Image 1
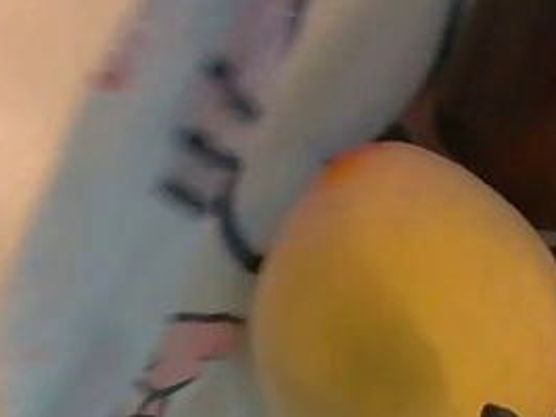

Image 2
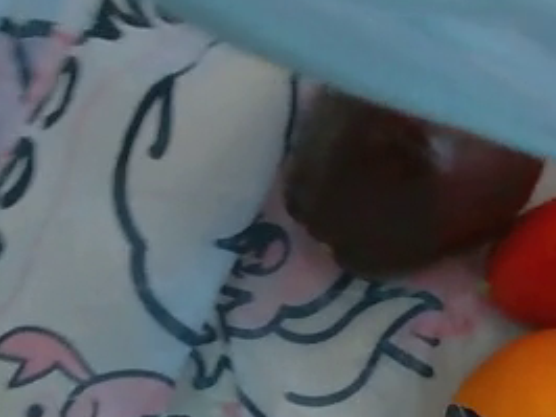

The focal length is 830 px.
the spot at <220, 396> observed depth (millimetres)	292
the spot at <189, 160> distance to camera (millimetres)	318
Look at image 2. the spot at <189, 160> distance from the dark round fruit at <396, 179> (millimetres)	102
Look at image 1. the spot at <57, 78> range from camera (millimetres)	258
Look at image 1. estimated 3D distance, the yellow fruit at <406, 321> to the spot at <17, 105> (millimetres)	147
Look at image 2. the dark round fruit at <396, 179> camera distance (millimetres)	242
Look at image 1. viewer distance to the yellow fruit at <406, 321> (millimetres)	169
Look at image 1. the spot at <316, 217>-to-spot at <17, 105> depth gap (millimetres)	73
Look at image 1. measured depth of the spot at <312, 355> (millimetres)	180
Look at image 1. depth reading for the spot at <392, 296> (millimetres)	171
